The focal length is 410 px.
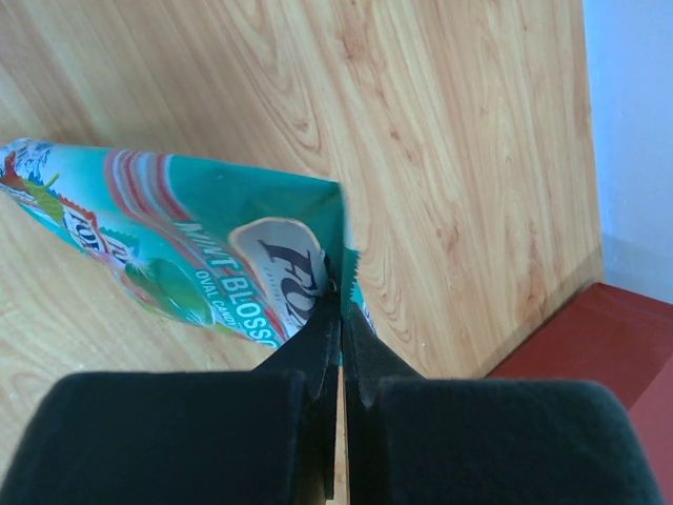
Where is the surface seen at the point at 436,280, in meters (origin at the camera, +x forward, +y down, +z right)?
(0.366, 0.021, 0.084)

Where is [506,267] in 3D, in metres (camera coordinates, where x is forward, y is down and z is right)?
(0.421, 0.012, 0.168)

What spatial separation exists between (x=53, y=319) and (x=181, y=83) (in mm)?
140

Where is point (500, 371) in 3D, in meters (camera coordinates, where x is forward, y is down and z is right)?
(0.444, 0.126, 0.171)

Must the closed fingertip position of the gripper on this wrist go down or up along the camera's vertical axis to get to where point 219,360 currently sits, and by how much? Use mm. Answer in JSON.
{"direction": "down", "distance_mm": 49}

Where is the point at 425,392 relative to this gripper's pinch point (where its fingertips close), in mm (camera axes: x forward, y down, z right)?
(-115, -7, 8)

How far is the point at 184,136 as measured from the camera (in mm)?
225

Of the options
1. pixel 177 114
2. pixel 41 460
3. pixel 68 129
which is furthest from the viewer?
pixel 177 114

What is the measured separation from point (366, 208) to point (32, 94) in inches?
8.00

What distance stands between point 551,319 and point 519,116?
25.4 cm

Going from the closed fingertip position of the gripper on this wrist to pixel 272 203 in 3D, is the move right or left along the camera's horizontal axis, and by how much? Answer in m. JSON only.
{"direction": "left", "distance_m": 0.019}

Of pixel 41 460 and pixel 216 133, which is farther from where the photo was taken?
pixel 216 133

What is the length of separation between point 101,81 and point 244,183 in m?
0.139

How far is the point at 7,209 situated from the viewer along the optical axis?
19.0 cm

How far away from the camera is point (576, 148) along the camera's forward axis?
44.7 cm

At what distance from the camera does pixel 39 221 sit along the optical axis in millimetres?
191

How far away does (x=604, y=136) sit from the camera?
46.3cm

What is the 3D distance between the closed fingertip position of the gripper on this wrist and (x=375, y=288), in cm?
18.0

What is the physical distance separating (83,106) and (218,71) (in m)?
0.071

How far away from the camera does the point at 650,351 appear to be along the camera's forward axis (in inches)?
16.27

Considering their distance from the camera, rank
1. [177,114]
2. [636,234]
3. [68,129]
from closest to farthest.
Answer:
[68,129] < [177,114] < [636,234]

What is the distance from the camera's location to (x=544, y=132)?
1.334ft

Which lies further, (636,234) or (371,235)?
(636,234)

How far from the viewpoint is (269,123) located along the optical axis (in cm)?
25.0

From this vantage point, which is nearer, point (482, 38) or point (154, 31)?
point (154, 31)

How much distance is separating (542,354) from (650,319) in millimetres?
124

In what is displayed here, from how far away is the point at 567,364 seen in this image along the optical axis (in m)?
0.429
